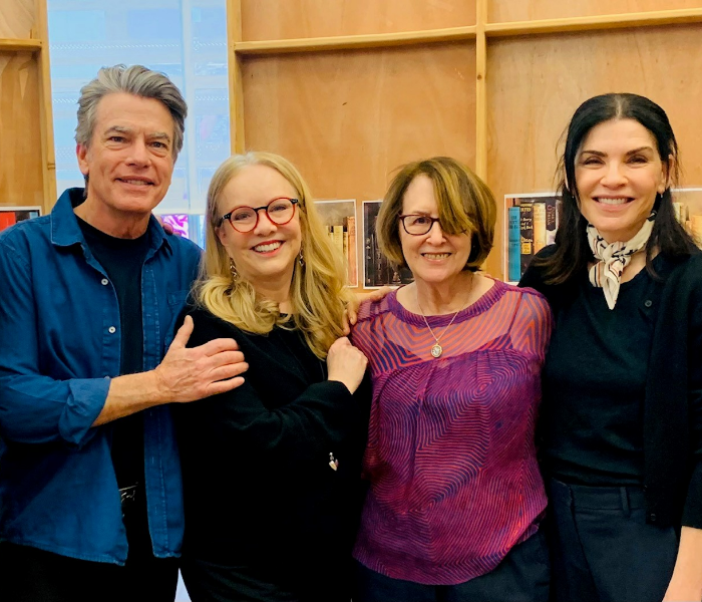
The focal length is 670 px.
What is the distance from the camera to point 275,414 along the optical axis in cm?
155

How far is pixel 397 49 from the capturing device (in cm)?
273

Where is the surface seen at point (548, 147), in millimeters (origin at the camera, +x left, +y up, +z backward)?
(-785, 609, -2680)

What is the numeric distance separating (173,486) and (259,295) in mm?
522

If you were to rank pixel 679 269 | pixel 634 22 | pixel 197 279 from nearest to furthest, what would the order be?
pixel 679 269
pixel 197 279
pixel 634 22

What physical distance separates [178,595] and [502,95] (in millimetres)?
2591

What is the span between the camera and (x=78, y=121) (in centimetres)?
176

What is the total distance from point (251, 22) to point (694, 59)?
175 centimetres

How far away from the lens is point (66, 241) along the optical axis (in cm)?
166

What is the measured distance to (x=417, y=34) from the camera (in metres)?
2.61

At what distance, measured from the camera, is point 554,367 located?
5.35 feet

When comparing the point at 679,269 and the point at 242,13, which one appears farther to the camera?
the point at 242,13

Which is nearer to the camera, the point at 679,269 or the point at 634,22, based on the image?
the point at 679,269

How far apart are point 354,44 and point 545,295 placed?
145 centimetres

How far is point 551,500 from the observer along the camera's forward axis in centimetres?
164

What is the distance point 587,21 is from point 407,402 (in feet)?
5.63

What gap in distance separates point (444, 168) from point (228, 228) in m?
0.57

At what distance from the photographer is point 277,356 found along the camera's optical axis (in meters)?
1.65

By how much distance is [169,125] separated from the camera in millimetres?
1777

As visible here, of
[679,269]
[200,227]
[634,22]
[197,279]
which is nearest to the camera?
[679,269]

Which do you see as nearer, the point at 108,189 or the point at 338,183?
the point at 108,189

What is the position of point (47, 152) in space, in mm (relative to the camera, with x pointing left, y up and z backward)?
(1239, 608, -2748)

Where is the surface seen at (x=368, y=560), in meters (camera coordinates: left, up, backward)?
(-0.04, -0.64, -1.66)
